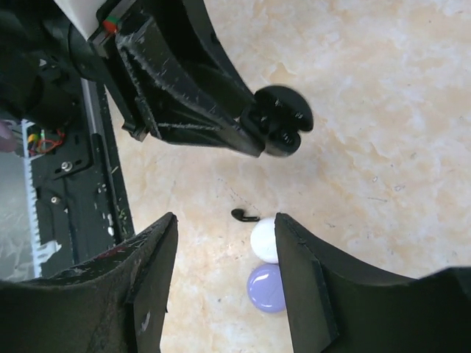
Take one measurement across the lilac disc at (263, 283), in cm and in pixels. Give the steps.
Actual size ≈ 4.6 cm
Endpoints: (261, 265), (268, 312)
Apparent size = √((268 − 261)² + (312 − 265)²) = 48 px
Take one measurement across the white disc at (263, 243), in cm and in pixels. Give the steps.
Actual size ≈ 4.3 cm
Endpoints: (261, 220), (265, 261)
Apparent size = √((265 − 261)² + (261 − 220)²) = 41 px
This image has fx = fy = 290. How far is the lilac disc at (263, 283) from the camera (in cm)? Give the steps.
Depth = focal length × actual size / apparent size = 290 × 4.6 / 48 = 27.8 cm
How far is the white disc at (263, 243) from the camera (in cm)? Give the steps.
Depth = focal length × actual size / apparent size = 290 × 4.3 / 41 = 30.4 cm
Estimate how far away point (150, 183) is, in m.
0.378
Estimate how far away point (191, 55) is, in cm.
19.8
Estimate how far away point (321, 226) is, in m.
0.313
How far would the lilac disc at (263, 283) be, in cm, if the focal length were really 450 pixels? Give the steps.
Depth = focal length × actual size / apparent size = 450 × 4.6 / 48 = 43.1 cm
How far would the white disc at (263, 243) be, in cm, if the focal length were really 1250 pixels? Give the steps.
Depth = focal length × actual size / apparent size = 1250 × 4.3 / 41 = 131.1 cm
